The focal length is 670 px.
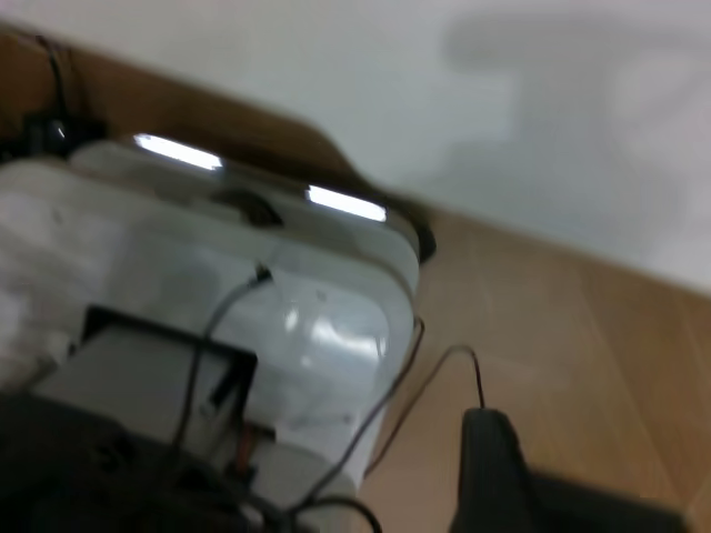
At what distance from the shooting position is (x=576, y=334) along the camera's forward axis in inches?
47.44

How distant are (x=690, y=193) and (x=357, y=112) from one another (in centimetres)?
19.8

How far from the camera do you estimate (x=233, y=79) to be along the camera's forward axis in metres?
0.405

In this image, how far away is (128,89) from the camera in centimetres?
116.4

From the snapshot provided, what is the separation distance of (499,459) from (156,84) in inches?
45.60

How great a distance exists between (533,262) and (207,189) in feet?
1.910

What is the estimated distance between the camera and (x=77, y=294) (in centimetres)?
69.7

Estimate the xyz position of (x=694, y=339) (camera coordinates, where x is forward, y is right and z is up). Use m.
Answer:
(1.182, 0.598, -0.116)

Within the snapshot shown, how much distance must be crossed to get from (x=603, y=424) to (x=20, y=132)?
119.0 centimetres

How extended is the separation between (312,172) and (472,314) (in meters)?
0.382

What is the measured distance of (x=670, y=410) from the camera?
1231mm

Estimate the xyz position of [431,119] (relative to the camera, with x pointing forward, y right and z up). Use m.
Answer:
(0.397, 0.048, 0.090)

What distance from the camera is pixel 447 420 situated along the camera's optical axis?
51.51 inches

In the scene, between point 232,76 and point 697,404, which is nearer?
point 232,76

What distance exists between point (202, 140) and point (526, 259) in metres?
0.596

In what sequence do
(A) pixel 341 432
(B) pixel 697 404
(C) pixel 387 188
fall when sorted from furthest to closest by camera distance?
(B) pixel 697 404
(A) pixel 341 432
(C) pixel 387 188

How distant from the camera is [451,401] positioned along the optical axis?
1.292 meters

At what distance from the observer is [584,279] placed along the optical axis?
1.168m

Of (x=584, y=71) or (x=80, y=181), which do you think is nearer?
(x=584, y=71)

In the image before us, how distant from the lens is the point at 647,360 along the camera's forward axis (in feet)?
3.949

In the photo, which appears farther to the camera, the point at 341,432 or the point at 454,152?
the point at 341,432

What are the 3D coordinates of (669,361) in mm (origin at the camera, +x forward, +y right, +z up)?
(1200, 562, -157)

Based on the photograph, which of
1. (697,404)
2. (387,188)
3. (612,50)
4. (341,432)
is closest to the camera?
(612,50)
